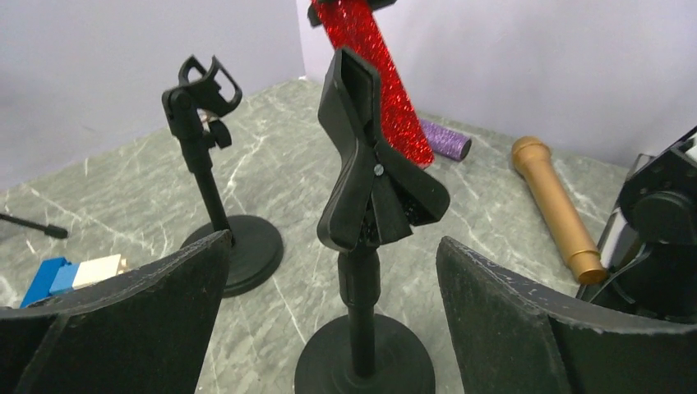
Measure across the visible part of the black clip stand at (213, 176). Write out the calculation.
Actual span ~ 22.0 cm
Endpoints: (183, 64), (245, 291)
Span in pixels = sqrt((245 - 183)**2 + (291 - 64)**2) = 235 px
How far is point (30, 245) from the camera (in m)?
0.430
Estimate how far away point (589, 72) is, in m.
0.511
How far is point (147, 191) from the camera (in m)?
0.512
